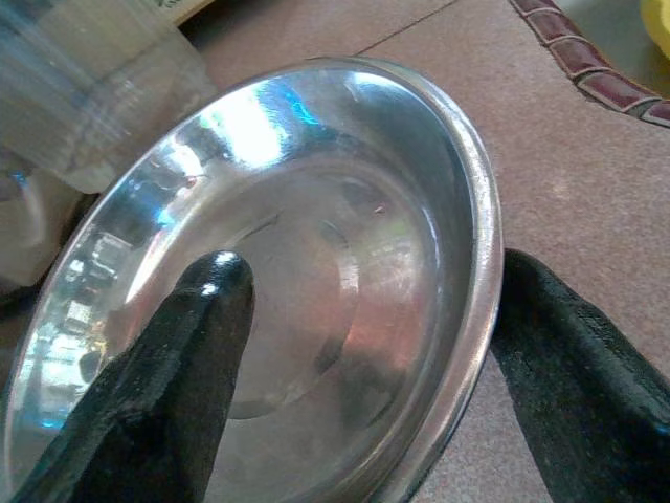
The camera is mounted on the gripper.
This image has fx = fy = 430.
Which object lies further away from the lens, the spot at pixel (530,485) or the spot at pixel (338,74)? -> The spot at pixel (338,74).
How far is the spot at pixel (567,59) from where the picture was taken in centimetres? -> About 13.4cm.
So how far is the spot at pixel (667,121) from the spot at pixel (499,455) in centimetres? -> About 9.6cm.
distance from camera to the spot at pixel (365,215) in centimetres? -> About 13.8cm.
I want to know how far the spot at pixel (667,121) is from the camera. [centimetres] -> About 10.9cm.
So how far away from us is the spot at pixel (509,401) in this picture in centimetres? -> About 9.3cm.
